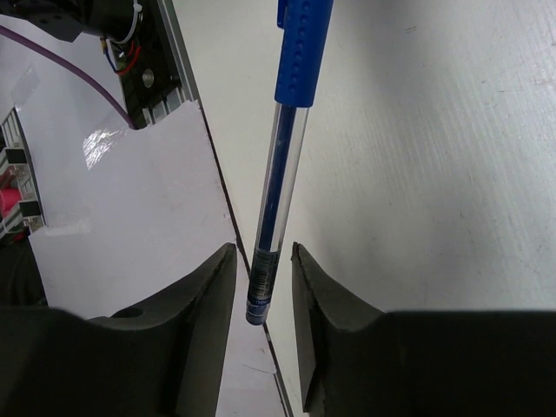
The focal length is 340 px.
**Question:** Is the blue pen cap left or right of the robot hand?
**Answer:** right

